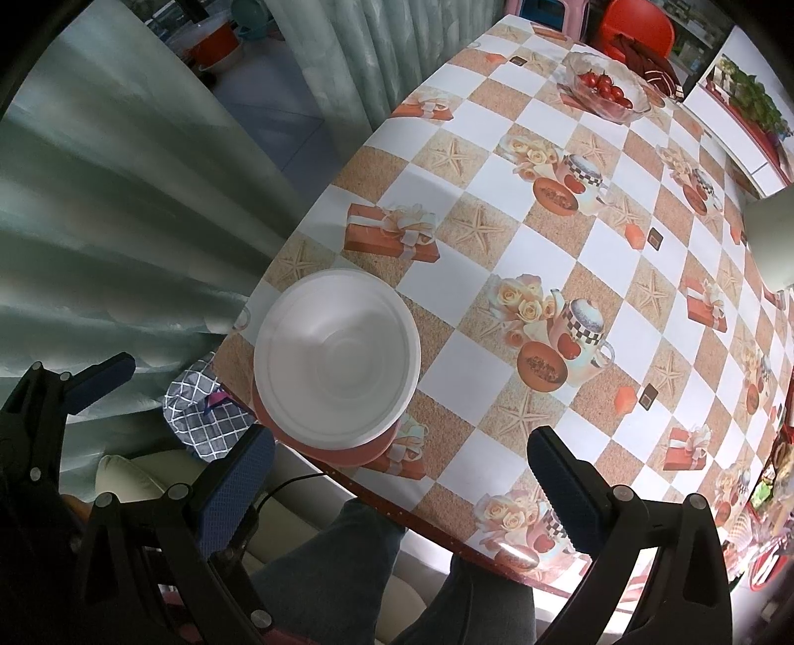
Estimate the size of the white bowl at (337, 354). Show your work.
Real span: about 13.0 cm
Edges: (337, 269), (337, 449)
Apparent span = 449 - 269 = 180 px
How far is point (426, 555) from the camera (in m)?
0.74
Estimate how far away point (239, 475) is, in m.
0.08
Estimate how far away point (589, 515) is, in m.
0.06
